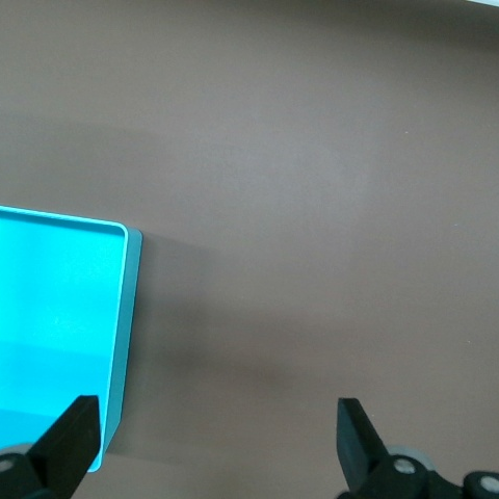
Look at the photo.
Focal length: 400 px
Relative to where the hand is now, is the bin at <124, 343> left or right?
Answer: left
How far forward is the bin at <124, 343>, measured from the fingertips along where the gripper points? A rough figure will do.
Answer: about 40 centimeters
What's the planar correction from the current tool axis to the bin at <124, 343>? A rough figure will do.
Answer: 16 centimeters to the left / 10 centimeters down
